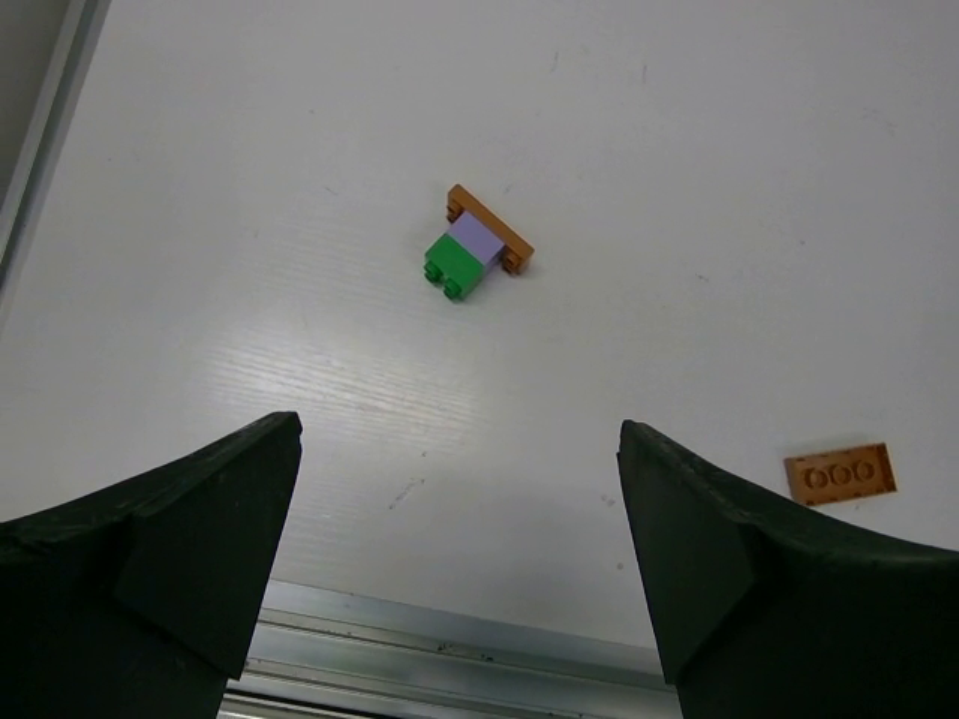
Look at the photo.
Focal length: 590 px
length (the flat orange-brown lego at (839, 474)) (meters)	0.068
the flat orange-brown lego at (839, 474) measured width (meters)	0.032
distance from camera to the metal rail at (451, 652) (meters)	0.353
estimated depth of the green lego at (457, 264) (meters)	0.349
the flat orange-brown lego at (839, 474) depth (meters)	0.372
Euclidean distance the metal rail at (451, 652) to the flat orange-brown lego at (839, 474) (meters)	0.268
